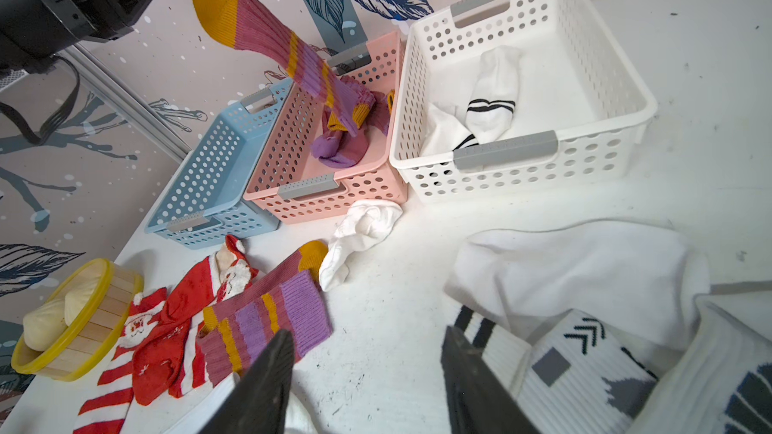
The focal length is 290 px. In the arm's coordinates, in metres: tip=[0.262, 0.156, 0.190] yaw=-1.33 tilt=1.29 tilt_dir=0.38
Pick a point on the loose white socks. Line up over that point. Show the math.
Loose white socks: pixel (577, 271)
Going straight down, the gripper lands at: (471, 427)
Error right in the image: about 0.106 m
Error up in the image: about 0.084 m
Image right, in the arm's axes = (cos(yaw), sin(yaw)) = (cos(-1.33), sin(-1.33)) = (0.238, -0.971)
Image up, in the arm's axes = (-sin(yaw), cos(yaw)) = (0.971, 0.238)
Move = error right * image right + error up * image up = 0.106 * (0.238, -0.971) + 0.084 * (0.971, 0.238) = (0.107, -0.083) m
Goal = tip + move = (0.262, 0.156) + (0.107, -0.083) = (0.369, 0.073) m
Distance to move = sqrt(0.107^2 + (-0.083)^2) = 0.135 m
Already lined up (within 0.02 m)? 0.135 >= 0.02, so no
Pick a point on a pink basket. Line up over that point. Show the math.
Pink basket: pixel (353, 195)
Going straight down, the gripper lands at: (471, 427)
Error right in the image: about -0.083 m
Error up in the image: about 0.209 m
Image right, in the arm's axes = (cos(yaw), sin(yaw)) = (cos(-1.33), sin(-1.33)) = (0.238, -0.971)
Image up, in the arm's axes = (-sin(yaw), cos(yaw)) = (0.971, 0.238)
Move = error right * image right + error up * image up = -0.083 * (0.238, -0.971) + 0.209 * (0.971, 0.238) = (0.183, 0.130) m
Goal = tip + move = (0.262, 0.156) + (0.183, 0.130) = (0.445, 0.286) m
Distance to move = sqrt(0.183^2 + 0.130^2) = 0.224 m
Already lined up (within 0.02 m)? 0.224 >= 0.02, so no
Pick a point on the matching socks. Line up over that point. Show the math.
Matching socks: pixel (344, 146)
Going straight down, the gripper lands at: (471, 427)
Error right in the image: about -0.109 m
Error up in the image: about 0.324 m
Image right, in the arm's axes = (cos(yaw), sin(yaw)) = (cos(-1.33), sin(-1.33)) = (0.238, -0.971)
Image up, in the arm's axes = (-sin(yaw), cos(yaw)) = (0.971, 0.238)
Move = error right * image right + error up * image up = -0.109 * (0.238, -0.971) + 0.324 * (0.971, 0.238) = (0.289, 0.183) m
Goal = tip + move = (0.262, 0.156) + (0.289, 0.183) = (0.551, 0.339) m
Distance to move = sqrt(0.289^2 + 0.183^2) = 0.342 m
Already lined up (within 0.02 m)? 0.342 >= 0.02, so no
